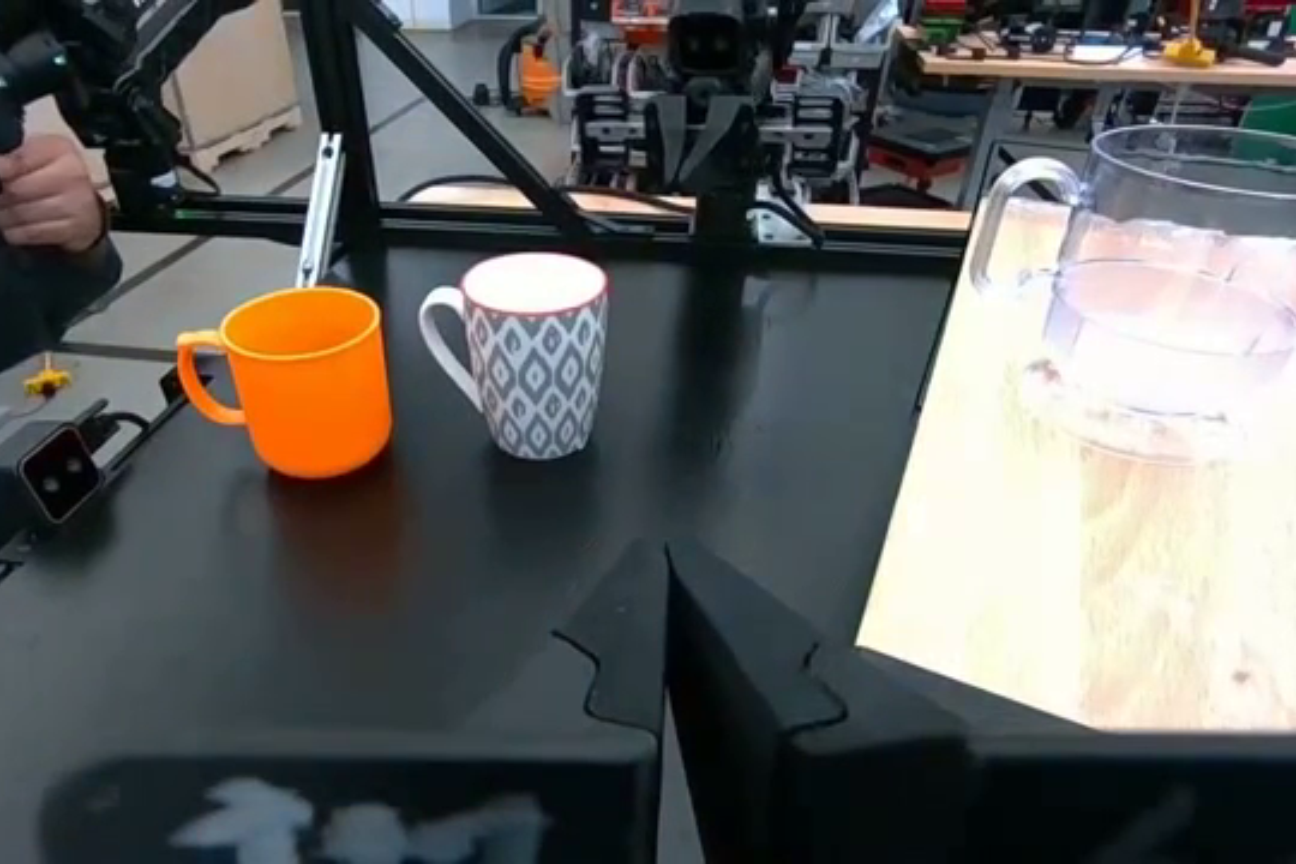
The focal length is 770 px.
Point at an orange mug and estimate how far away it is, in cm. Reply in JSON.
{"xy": [322, 322], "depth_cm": 45.5}
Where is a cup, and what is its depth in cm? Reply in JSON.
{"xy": [529, 298], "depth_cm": 41.8}
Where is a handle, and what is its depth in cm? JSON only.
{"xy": [226, 416], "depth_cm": 46.1}
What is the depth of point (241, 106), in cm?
342.3
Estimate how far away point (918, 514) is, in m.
0.208
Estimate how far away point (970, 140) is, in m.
2.470
